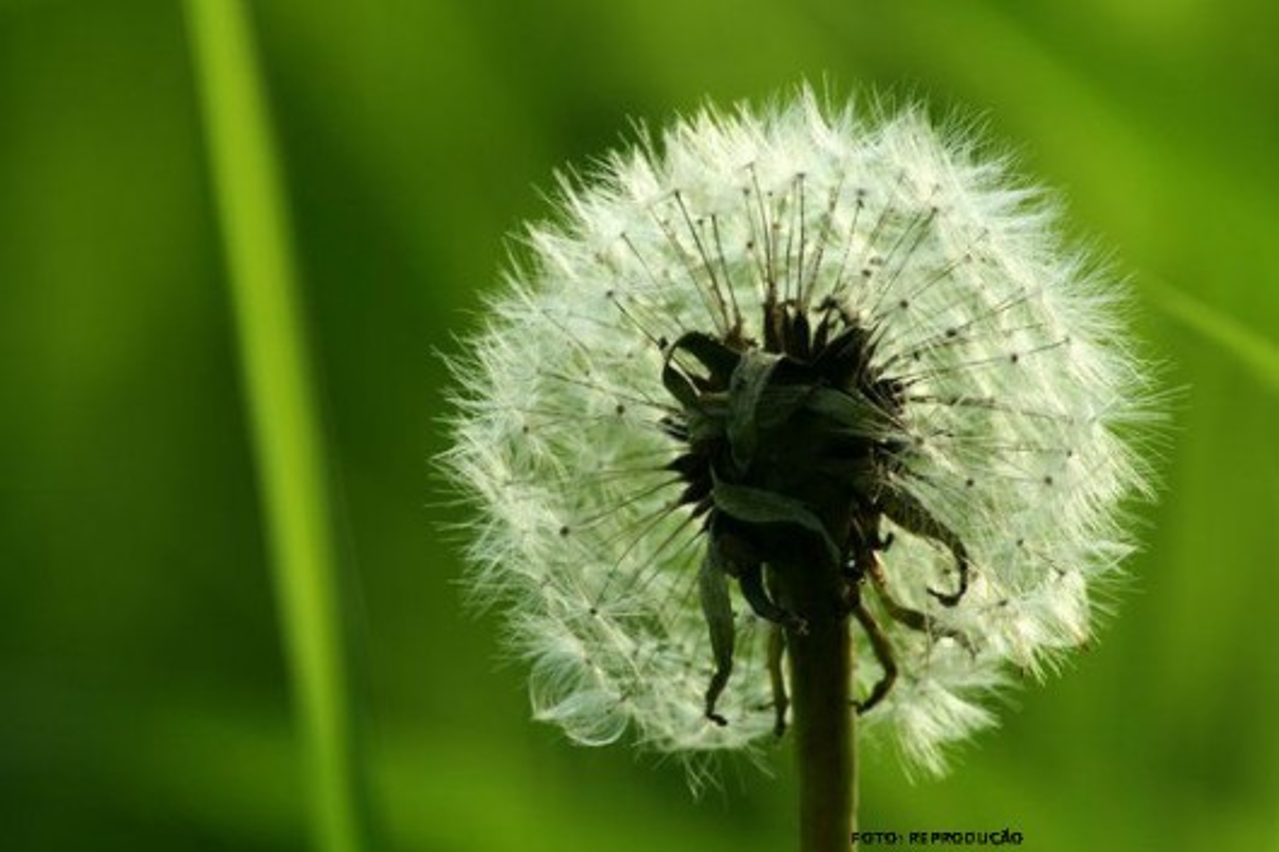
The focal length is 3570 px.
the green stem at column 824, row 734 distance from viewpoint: 20 cm
